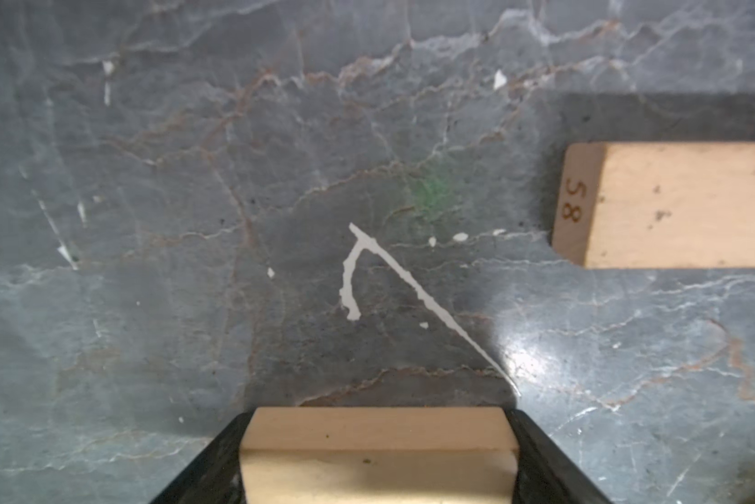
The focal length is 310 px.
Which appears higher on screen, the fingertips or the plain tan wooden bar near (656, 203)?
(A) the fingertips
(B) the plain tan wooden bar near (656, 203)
(B)
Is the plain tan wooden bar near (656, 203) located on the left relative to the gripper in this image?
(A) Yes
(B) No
(B)
